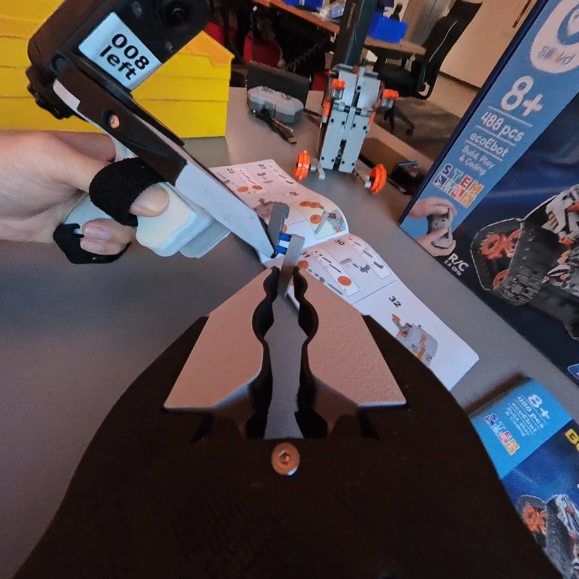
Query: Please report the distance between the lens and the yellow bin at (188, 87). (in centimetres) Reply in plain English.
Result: The yellow bin at (188, 87) has a depth from the camera of 32.2cm.
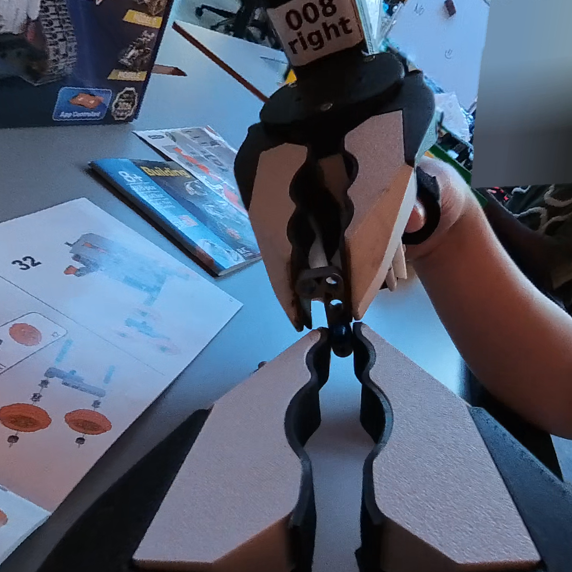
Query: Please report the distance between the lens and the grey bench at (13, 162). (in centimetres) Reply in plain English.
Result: The grey bench at (13, 162) has a depth from the camera of 31.1cm.
